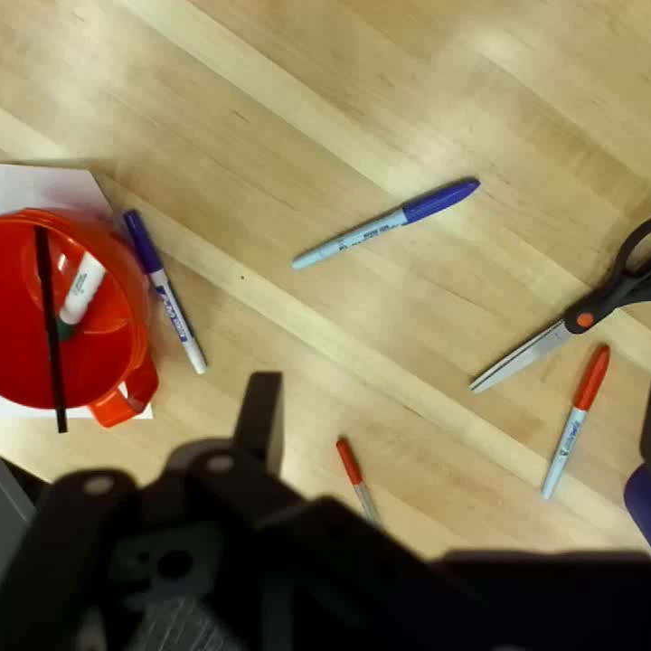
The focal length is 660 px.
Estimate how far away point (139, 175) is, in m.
0.467
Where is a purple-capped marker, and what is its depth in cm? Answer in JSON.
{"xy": [164, 289], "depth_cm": 49.4}
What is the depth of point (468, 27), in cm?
40.9
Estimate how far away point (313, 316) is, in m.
0.502
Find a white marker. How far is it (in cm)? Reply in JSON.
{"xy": [82, 287], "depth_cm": 44.5}
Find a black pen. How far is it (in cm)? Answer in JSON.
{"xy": [50, 326], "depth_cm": 46.2}
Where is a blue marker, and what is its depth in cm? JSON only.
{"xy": [391, 221], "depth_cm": 45.3}
